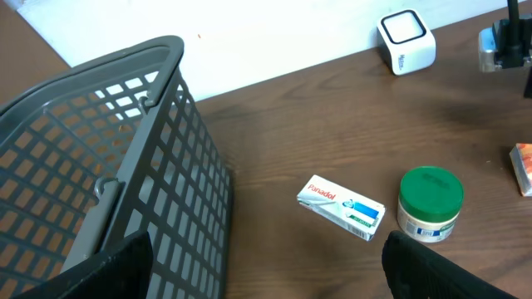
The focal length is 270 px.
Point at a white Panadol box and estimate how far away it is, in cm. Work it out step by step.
Pixel: (341, 204)
Endpoints: (304, 187), (378, 224)
Apparent size = sqrt((378 - 304)^2 + (224 - 187)^2) = 83 px
Real size ≈ 12.1 cm
Depth = focal length * real size / apparent size = 270 * 12.1 / 83 = 39.4 cm
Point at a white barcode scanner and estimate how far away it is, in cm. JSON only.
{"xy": [405, 37], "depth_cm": 55.1}
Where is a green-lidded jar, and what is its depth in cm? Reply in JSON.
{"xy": [431, 193], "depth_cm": 30.8}
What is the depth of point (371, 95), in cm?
56.5
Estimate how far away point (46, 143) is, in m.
0.402
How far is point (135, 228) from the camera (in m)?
0.217
